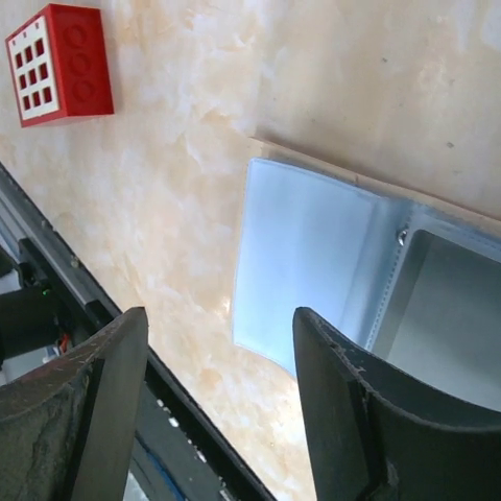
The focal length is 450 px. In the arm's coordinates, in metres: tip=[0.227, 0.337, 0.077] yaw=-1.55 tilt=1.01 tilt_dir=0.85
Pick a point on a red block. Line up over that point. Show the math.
Red block: at (57, 60)
Going straight down, the gripper lands at: (320, 283)
Gap right in the picture ≈ -0.181 m
Gap up in the picture ≈ 0.101 m
Picture right, in the arm's axes = (cos(yaw), sin(yaw)) = (cos(-1.55), sin(-1.55)) = (0.021, -1.000)
Picture up, in the arm's axes = (-sin(yaw), cos(yaw)) = (1.000, 0.021)
Move = gap right × picture right + gap up × picture up = -0.181 × (0.021, -1.000) + 0.101 × (1.000, 0.021) = (0.097, 0.183) m
New position = tip + move = (0.227, 0.337) + (0.097, 0.183) = (0.324, 0.520) m
Length of the move = √(0.097² + 0.183²) = 0.207 m
Lined up before the move (within 0.02 m)? 0.207 ≥ 0.02, so no
